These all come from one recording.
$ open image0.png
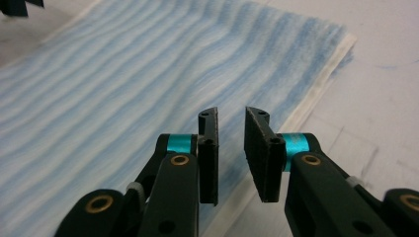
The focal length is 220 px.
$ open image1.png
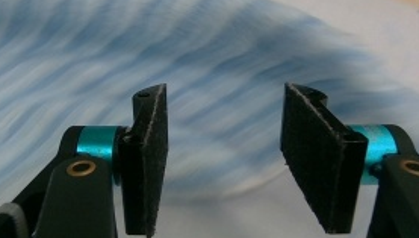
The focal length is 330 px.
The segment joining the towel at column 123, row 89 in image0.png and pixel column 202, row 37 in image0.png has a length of eighty-five millimetres.
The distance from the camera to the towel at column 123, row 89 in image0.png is one hundred seventy-eight millimetres.
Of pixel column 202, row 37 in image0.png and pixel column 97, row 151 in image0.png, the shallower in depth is pixel column 97, row 151 in image0.png.
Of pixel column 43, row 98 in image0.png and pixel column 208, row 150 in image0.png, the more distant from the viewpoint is pixel column 43, row 98 in image0.png.
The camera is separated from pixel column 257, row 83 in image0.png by one hundred fifty-eight millimetres.
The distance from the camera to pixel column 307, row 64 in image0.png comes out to one hundred sixty-one millimetres.
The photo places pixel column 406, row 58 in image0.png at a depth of one hundred forty-nine millimetres.
